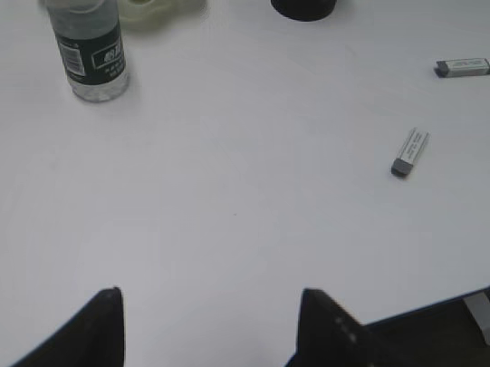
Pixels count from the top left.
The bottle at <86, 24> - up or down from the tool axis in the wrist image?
up
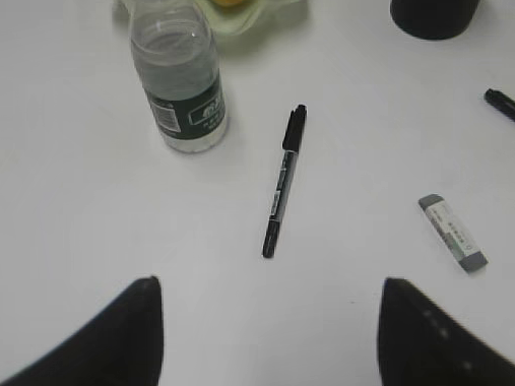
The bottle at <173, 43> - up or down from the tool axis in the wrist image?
up
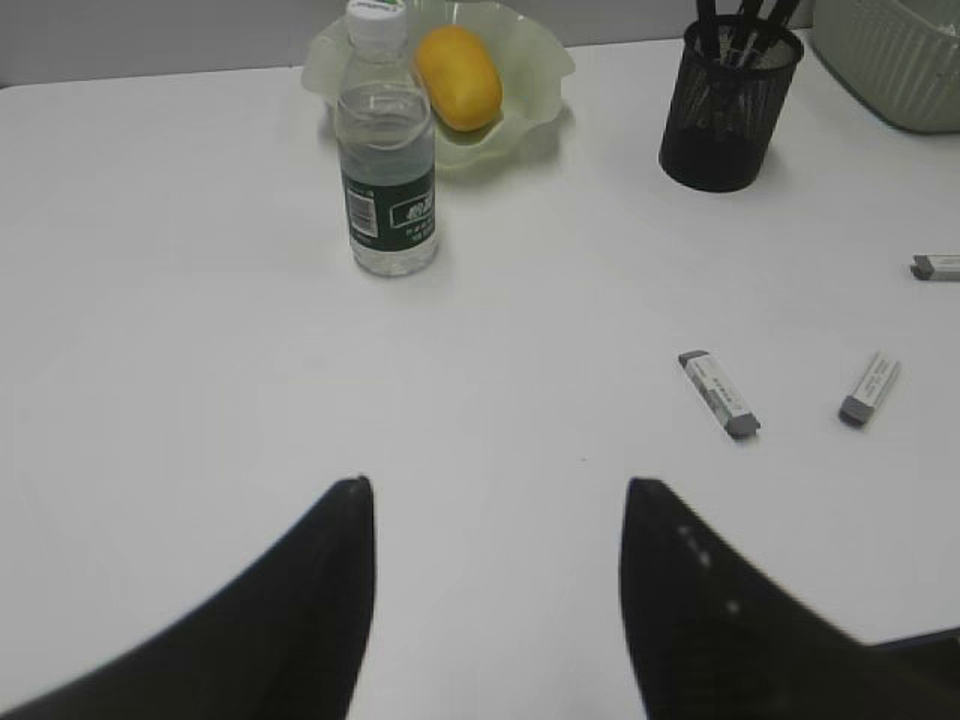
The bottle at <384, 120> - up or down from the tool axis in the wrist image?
up
